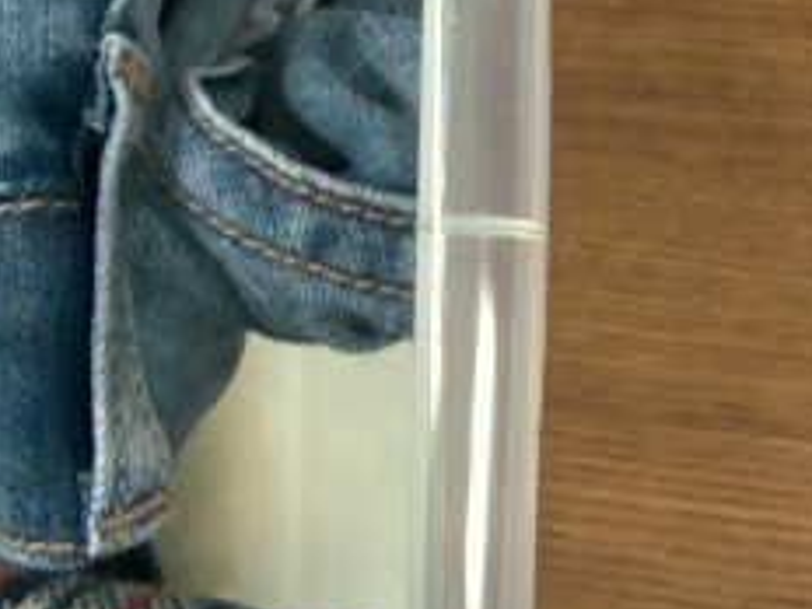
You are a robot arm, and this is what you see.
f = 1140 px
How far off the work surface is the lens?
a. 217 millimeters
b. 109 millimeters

a

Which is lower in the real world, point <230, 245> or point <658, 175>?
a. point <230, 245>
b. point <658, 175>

b

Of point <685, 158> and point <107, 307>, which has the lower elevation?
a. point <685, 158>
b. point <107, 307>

a

